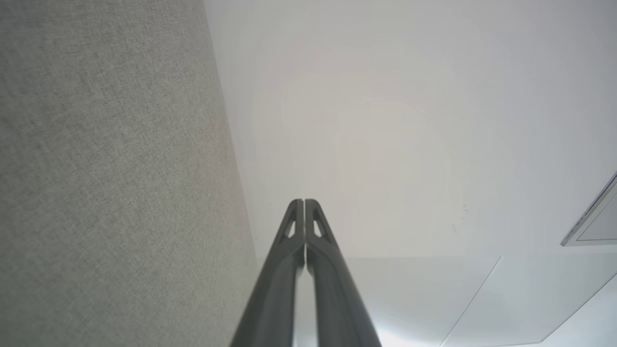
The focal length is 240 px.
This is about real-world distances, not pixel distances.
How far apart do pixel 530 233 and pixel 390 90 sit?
530 mm

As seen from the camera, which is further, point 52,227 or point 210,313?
point 210,313

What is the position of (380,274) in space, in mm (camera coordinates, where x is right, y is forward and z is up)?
(213, 716, -279)

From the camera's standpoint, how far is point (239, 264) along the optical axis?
422mm

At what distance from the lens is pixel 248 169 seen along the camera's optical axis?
23.69 inches

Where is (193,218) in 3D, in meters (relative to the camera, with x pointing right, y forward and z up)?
(-0.128, 0.256, -0.038)

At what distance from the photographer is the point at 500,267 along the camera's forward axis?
65.8 centimetres

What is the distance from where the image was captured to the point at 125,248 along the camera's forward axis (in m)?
0.166

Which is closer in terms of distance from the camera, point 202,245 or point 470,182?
point 202,245

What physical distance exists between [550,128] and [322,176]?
479 millimetres

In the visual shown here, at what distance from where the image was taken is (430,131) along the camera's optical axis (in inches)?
18.13

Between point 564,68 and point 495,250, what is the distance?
447 millimetres

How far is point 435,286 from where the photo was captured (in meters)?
0.730

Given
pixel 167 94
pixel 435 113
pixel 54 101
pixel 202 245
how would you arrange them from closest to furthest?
pixel 54 101
pixel 167 94
pixel 202 245
pixel 435 113

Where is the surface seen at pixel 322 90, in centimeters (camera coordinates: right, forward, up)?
(2.4, 47.5, 18.6)

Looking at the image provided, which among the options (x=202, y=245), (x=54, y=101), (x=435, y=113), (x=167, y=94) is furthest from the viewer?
(x=435, y=113)

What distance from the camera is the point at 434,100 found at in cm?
43.8

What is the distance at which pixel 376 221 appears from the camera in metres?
0.607

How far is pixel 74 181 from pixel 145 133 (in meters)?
0.067

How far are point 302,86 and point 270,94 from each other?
2.77 inches

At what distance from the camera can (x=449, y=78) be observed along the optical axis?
0.422 m

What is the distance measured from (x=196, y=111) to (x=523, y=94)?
55.5 centimetres

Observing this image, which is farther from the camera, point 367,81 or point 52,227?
point 367,81
